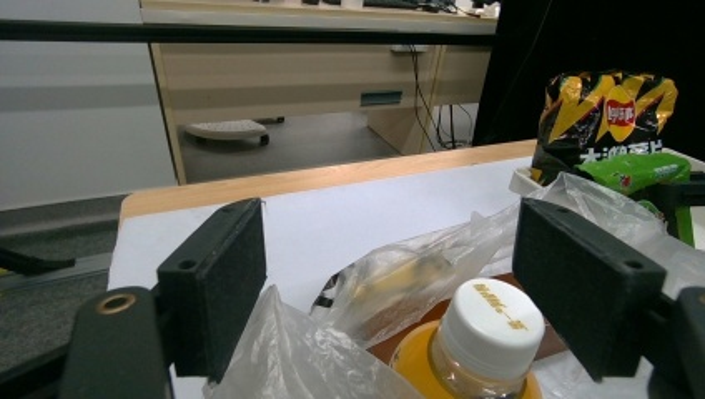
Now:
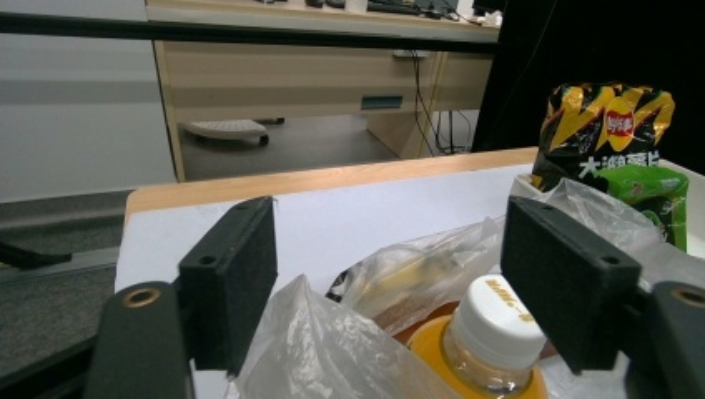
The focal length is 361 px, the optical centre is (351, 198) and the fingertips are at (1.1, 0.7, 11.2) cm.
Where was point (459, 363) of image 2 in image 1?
[448, 373]
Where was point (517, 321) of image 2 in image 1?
[507, 329]
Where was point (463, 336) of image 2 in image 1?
[450, 345]
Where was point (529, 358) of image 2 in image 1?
[521, 367]
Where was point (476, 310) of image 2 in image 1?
[462, 317]
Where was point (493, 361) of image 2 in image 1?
[482, 372]
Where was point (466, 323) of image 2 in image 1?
[452, 331]
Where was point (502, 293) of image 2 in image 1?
[491, 298]
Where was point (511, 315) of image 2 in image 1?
[500, 322]
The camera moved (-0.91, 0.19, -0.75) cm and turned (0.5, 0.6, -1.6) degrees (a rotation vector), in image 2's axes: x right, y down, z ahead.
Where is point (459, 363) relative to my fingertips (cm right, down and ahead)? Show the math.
Same point in image 1: (448, 373)
Lens distortion: small
Without the rotation = (448, 373) rotated by (-0.5, -0.6, 1.6) degrees = (439, 379)
Disparity in x = 439 - 459 = -20 px
Pixels from centre = 439 - 351 = 88 px
Depth = (focal length * move right - pixels from centre * move ahead) / disparity = (361 * (-0.91) - 88 * (-0.75)) / (-20) = (-328.51 - (-66)) / (-20) = -262.51 / (-20) = 13.1 cm
Right of the camera = (x - centre x) * depth / focal length = (459 - 351) * 13.1 / 361 = 3.9 cm
Down from the camera = (y - centre y) * depth / focal length = (363 - 198) * 13.1 / 361 = 6.0 cm
From the fingertips = (right, down, depth) - fingertips = (3.9, 6.0, 13.1) - (1.1, 0.7, 11.2) = (2.8, 5.3, 1.9) cm
Between the fingers? no
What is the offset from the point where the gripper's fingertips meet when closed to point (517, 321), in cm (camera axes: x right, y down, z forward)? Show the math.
Same point in image 1: (507, 329)
Lens distortion: small
Without the rotation = (507, 329) rotated by (-0.5, -0.6, 1.6) degrees = (499, 336)
Disparity in x = 499 - 517 = -18 px
Pixels from centre = 499 - 351 = 148 px
Depth = (focal length * move right - pixels from centre * move ahead) / disparity = (361 * (-0.91) - 148 * (-0.75)) / (-18) = (-328.51 - (-111)) / (-18) = -217.51 / (-18) = 12.1 cm
Right of the camera = (x - centre x) * depth / focal length = (517 - 351) * 12.1 / 361 = 5.6 cm
Down from the camera = (y - centre y) * depth / focal length = (321 - 198) * 12.1 / 361 = 4.1 cm
From the fingertips = (right, down, depth) - fingertips = (5.6, 4.1, 12.1) - (1.1, 0.7, 11.2) = (4.5, 3.4, 0.9) cm
Between the fingers? no
